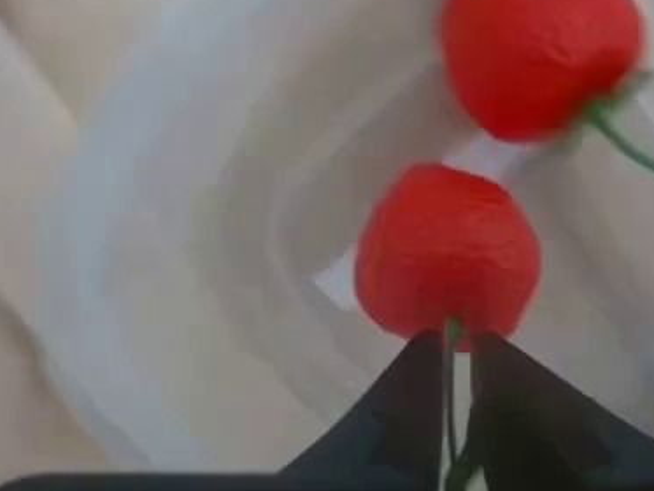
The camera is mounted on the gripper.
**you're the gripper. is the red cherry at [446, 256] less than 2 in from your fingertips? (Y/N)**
Y

